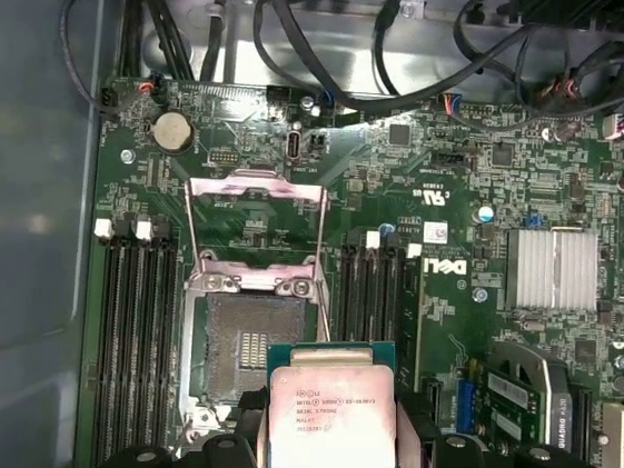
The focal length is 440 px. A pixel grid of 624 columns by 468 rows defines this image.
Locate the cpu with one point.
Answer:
(333, 428)

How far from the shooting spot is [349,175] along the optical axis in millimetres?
242

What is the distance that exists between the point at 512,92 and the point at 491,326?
0.14m

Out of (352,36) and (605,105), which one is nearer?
(605,105)

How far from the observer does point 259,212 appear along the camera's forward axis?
9.40 inches

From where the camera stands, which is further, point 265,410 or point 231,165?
point 231,165

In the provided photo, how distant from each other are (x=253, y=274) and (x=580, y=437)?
0.633 ft

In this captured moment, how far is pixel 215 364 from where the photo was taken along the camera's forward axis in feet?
0.76

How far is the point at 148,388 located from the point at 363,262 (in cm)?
13.2

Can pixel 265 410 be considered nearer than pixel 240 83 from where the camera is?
Yes

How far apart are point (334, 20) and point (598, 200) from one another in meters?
0.18

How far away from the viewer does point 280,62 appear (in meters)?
0.26

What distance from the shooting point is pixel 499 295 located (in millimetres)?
242

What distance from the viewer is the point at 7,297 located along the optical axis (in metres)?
0.17

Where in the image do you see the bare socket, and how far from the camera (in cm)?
(245, 352), 23.1 cm

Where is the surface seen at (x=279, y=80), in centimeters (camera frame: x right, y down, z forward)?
(-1.9, -8.9, 25.6)

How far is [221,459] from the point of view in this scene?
0.10m

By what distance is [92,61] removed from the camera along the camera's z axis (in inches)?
9.06

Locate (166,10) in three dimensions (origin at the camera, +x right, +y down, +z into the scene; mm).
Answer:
(-82, -126, 248)
